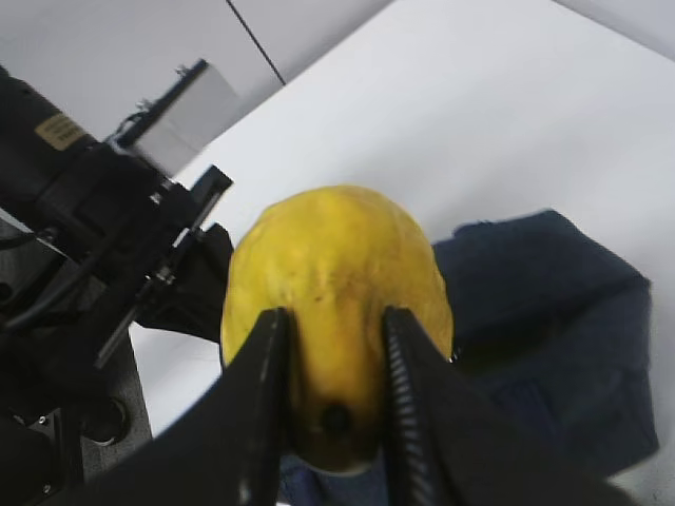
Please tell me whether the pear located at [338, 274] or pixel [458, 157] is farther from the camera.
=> pixel [458, 157]
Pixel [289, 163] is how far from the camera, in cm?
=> about 68.1cm
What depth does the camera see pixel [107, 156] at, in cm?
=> about 28.6cm
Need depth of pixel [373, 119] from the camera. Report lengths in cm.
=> about 66.0cm
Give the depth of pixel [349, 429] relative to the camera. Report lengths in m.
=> about 0.096m
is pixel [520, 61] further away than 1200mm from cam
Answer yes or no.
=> no
